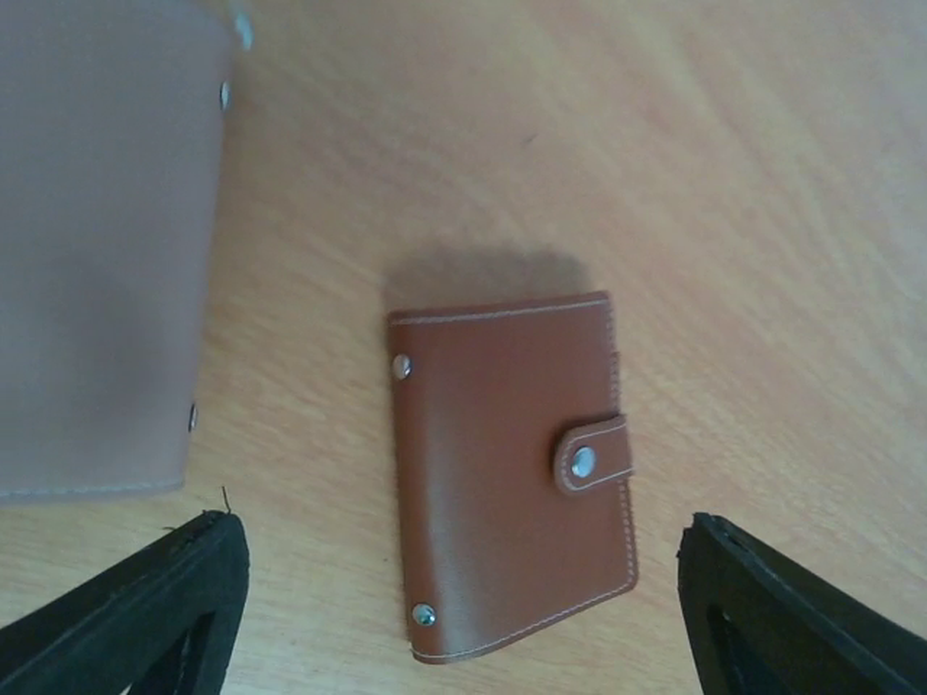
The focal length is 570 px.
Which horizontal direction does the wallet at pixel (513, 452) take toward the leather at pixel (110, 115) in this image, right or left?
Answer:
left
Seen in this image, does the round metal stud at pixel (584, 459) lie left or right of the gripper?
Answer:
right
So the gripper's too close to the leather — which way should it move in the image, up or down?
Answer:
down
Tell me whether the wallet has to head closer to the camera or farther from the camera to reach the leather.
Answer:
closer
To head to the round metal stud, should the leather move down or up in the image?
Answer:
down
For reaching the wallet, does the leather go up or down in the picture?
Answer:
down
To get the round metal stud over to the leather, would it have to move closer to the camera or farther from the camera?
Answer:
closer
